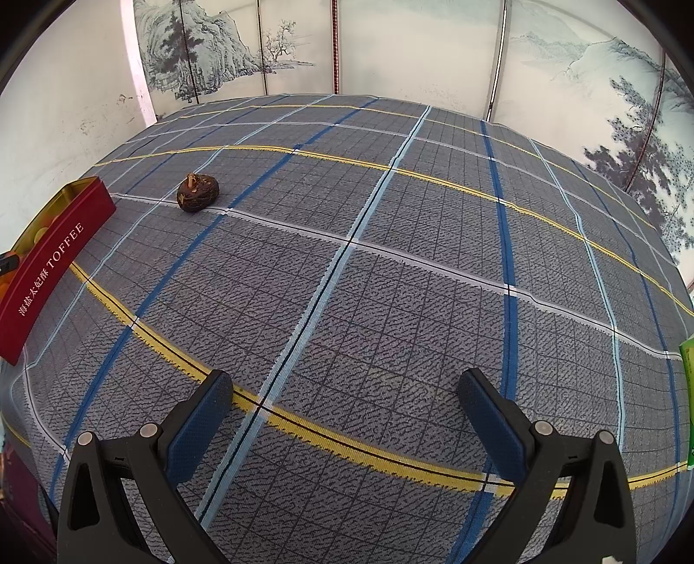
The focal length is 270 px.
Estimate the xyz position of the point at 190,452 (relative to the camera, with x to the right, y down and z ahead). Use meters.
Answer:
(-0.050, 0.050, 0.064)

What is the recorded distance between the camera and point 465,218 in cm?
18.5

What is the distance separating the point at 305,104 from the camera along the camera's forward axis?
39.9 centimetres

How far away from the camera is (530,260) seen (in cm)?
15.9

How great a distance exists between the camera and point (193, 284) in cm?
14.7

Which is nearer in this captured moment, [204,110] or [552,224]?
[552,224]

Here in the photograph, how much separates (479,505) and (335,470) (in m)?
0.065

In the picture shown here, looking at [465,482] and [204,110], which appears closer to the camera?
[465,482]

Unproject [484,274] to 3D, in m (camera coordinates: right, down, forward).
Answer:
(0.086, -0.013, 0.150)

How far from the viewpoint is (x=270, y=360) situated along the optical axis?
12.0 centimetres

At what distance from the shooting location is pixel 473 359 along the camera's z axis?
0.118 meters

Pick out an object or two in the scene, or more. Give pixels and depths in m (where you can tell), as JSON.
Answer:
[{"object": "plaid cloth", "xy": [391, 269], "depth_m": 0.152}, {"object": "green packet", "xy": [688, 369]}]

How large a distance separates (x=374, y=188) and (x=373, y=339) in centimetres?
13.3

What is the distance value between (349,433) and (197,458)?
0.061 m

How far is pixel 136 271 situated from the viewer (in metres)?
0.155

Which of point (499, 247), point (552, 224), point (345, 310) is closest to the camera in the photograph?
point (345, 310)

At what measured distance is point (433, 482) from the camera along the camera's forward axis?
3.36 inches

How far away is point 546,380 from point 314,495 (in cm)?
12.6
